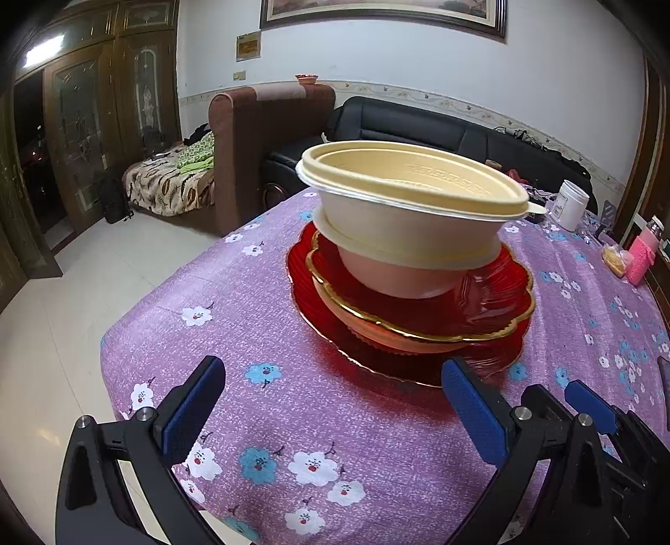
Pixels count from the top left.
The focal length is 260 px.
[INFO] depth reading for the cream bowls near [412, 235]: 110 millimeters.
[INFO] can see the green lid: No.
